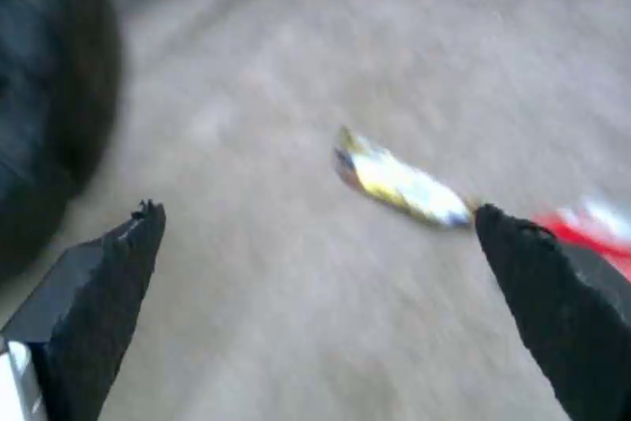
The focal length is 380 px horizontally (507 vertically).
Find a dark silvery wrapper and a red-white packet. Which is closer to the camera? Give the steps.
Dark silvery wrapper: at (398, 188), depth ~ 48.2 cm
Red-white packet: at (620, 238), depth ~ 37.0 cm
Depths: 37.0 < 48.2
Closer: red-white packet
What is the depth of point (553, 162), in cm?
51.2
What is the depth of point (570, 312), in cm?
8.6
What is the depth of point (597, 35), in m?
0.70
